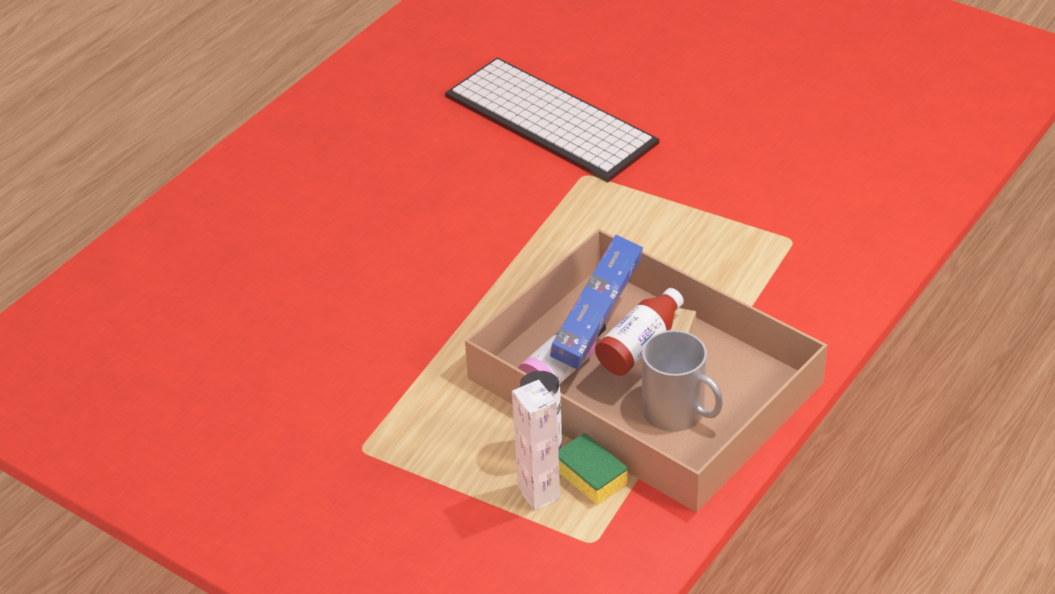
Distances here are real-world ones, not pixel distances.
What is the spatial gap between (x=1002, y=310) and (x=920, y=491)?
0.531 m

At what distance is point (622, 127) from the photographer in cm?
295.2

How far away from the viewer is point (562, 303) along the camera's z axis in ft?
8.770

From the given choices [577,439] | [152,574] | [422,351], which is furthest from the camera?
[152,574]

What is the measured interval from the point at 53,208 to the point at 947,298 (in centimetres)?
194.4

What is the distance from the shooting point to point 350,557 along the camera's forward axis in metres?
2.343

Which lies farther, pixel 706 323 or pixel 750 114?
pixel 750 114

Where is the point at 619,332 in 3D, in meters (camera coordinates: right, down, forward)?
(0.126, 0.049, 2.476)

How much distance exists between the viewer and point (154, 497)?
95.65 inches

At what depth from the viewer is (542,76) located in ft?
10.147

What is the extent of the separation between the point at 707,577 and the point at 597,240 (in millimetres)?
804

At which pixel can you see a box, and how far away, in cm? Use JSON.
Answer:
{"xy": [596, 301], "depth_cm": 251.4}

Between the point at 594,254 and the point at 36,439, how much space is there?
844mm

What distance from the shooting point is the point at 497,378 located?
2.518 metres

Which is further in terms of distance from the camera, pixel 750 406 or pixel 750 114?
pixel 750 114

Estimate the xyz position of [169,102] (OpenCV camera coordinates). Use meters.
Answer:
(-0.846, -0.461, 4.290)

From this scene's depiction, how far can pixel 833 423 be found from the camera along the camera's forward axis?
3.460 meters

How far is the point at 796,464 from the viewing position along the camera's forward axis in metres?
3.387
